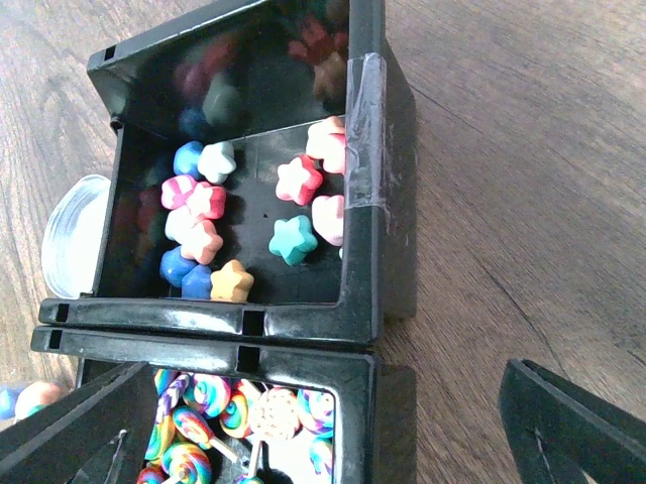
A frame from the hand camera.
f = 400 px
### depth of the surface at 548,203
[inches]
5.9 in

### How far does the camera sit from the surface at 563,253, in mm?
145 mm

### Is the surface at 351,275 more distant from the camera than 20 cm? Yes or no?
no

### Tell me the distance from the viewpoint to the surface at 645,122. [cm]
14.2 cm

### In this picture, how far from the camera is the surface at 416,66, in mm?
190 mm

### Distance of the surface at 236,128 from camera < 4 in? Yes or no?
no

